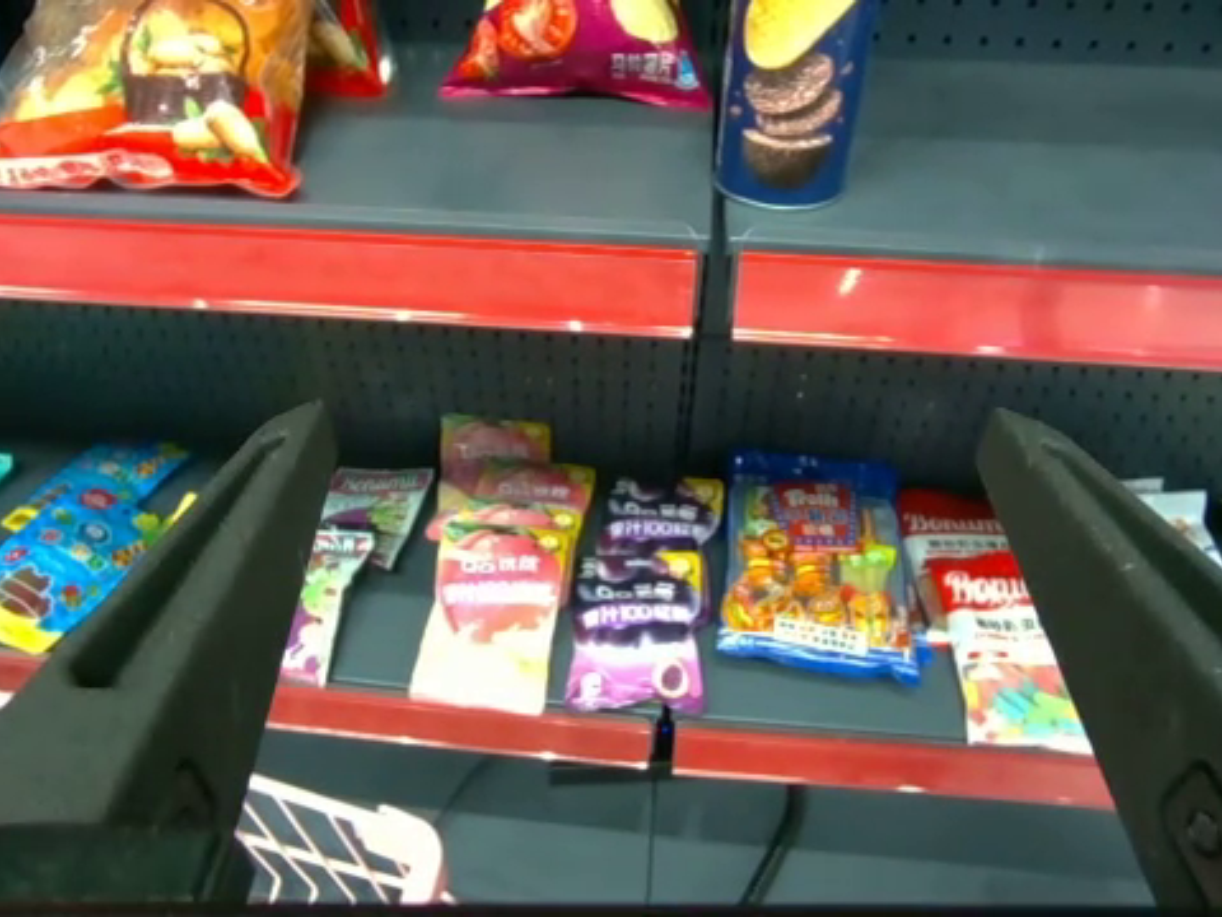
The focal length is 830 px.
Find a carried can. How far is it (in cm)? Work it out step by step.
Location: (800, 39)
Edge pixels: (725, 92), (859, 108)
Span in the image = sqrt((859 - 725)^2 + (108 - 92)^2) = 135 px
Actual span ≈ 6.2 cm
Distance = focal length * actual span / span in the image = 830 * 6.2 / 135 = 38.1 cm
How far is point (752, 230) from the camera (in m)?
0.378
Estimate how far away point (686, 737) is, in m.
0.642
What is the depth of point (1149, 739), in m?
0.089
